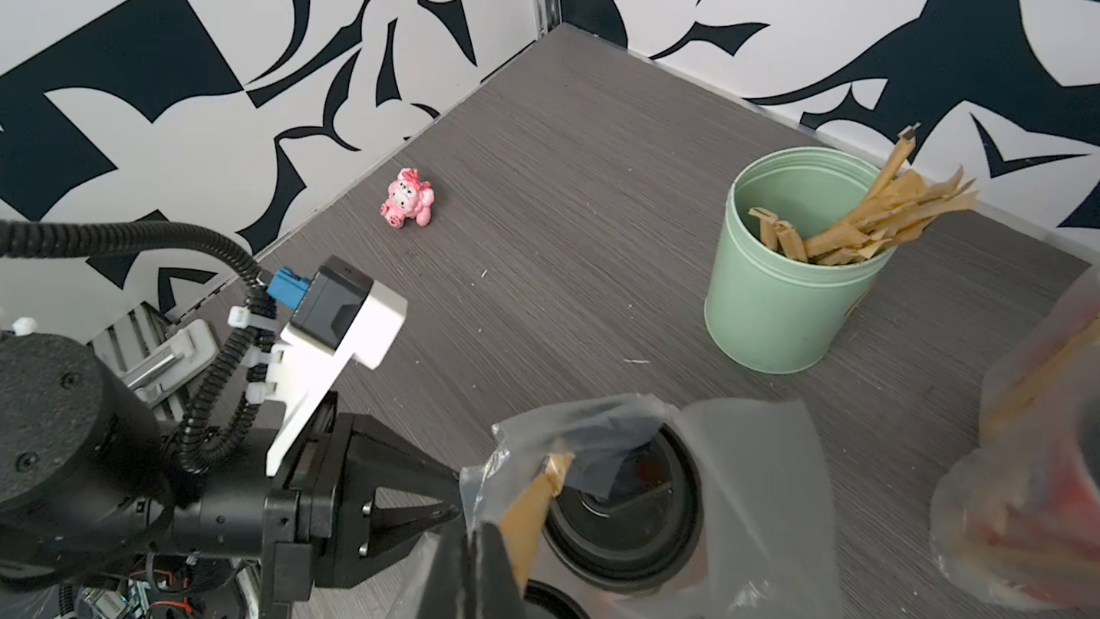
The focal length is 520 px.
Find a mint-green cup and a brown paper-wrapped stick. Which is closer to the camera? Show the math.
Mint-green cup: at (776, 309), depth: about 38.2 cm
Brown paper-wrapped stick: at (792, 245), depth: about 32.8 cm
Compare the depths: 32.8 < 38.2
Answer: brown paper-wrapped stick
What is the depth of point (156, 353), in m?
0.617
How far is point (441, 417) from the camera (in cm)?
50.4
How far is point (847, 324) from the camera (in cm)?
46.3
